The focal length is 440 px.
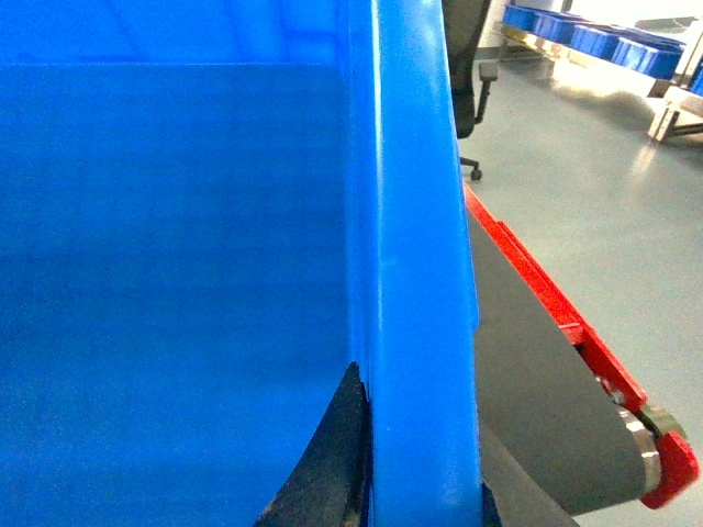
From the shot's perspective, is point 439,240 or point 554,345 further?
point 554,345

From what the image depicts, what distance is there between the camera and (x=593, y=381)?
1.424 ft

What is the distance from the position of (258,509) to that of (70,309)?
5.63 inches

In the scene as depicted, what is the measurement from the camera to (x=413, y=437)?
0.214 feet

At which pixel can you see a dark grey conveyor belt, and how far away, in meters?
(538,407), 0.422 meters

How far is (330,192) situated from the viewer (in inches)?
9.86

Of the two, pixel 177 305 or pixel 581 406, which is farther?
pixel 581 406

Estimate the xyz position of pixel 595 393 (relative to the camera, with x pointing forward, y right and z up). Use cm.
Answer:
(42.5, 22.9, -11.6)

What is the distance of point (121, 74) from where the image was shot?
265mm

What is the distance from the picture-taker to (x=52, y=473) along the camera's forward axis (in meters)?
0.209

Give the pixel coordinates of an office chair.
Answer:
(467, 66)

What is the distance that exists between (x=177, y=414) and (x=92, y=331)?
0.213 ft

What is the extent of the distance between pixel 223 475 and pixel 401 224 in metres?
0.184

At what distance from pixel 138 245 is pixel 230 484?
135 mm

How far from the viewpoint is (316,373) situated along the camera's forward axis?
8.70 inches

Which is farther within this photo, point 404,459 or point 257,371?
point 257,371

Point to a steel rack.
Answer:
(593, 33)

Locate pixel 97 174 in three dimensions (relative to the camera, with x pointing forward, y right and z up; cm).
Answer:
(25.2, -15.1, 5.8)

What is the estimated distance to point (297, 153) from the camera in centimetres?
25.6

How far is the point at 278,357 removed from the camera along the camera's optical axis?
22.4 cm
